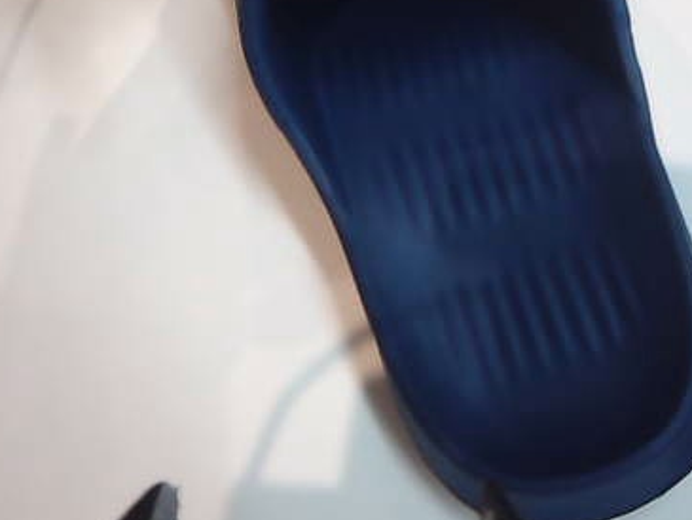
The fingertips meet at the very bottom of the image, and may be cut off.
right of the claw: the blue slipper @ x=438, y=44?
yes
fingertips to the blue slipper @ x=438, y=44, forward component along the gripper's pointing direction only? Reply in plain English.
Around 177 mm to go.
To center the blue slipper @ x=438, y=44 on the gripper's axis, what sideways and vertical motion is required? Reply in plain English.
Shift 14 mm to the right and 22 mm down.
